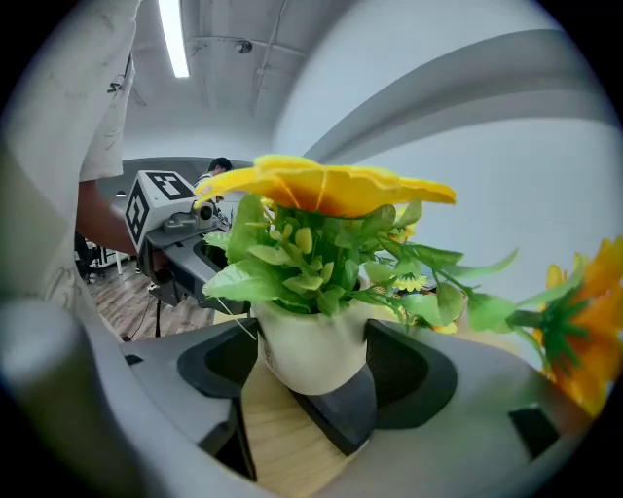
[request] For this image, is the camera closer to the surface at [422, 173] or not, when compared with the surface at [200, 140]? Reply YES or NO.
[reply] YES
[request] For this image, is the camera closer to the surface at [425, 223] or not, when compared with the surface at [224, 153]? Reply YES or NO.
[reply] YES
[request] For this image, is the camera closer to the surface at [208, 148] or not, when compared with the surface at [265, 133]? Reply YES or NO.
[reply] YES
[request] Depth of the surface at [224, 139] from the viewer?
[reply] I'd say 2.25 meters.
